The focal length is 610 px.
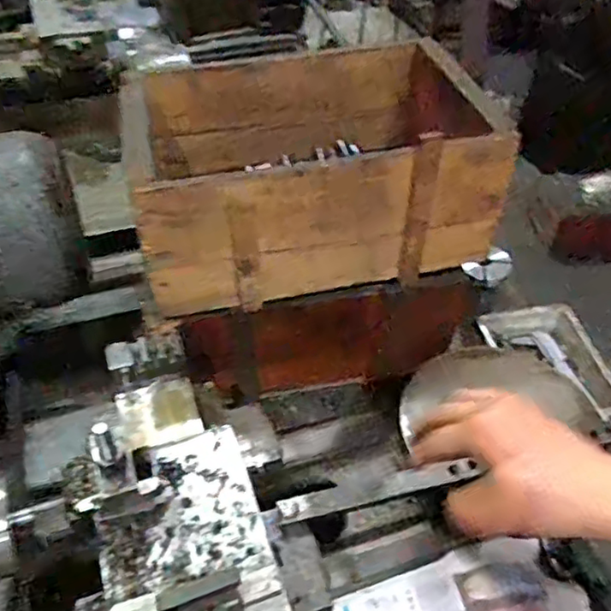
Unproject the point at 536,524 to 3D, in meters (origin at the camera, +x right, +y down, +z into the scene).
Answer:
(0.127, 0.120, 0.336)

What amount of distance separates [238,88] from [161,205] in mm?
240

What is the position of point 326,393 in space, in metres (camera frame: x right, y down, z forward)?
(0.026, 0.108, 0.755)

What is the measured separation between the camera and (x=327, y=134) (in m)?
0.756

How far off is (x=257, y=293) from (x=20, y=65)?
2.834 ft

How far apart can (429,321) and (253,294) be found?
0.863ft

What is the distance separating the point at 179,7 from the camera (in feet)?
3.891

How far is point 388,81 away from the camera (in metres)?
0.714

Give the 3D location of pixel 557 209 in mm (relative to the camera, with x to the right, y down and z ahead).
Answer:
(890, -340, 2166)

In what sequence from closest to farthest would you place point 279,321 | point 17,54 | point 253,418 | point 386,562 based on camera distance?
point 386,562 → point 253,418 → point 279,321 → point 17,54

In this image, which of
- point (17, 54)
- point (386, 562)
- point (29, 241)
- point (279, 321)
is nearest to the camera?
point (386, 562)

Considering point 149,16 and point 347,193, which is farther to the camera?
point 149,16

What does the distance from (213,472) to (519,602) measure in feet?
1.051

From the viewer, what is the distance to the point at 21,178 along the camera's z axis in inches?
24.18

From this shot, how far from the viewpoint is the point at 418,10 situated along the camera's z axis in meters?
2.562

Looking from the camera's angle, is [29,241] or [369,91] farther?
[369,91]

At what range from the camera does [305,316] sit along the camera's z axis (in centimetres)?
72.4

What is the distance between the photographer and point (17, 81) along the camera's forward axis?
1.171 m

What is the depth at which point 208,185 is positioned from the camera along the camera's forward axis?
51.3cm

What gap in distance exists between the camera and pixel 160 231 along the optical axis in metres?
0.542

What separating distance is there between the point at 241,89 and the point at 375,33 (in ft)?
6.471

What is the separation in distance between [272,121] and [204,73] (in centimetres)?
9.7

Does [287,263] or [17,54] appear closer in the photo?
[287,263]
